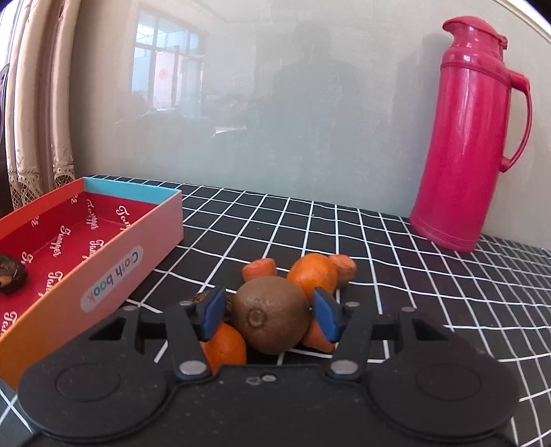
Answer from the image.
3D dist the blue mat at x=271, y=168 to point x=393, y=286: blue mat not found
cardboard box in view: yep
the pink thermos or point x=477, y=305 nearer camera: point x=477, y=305
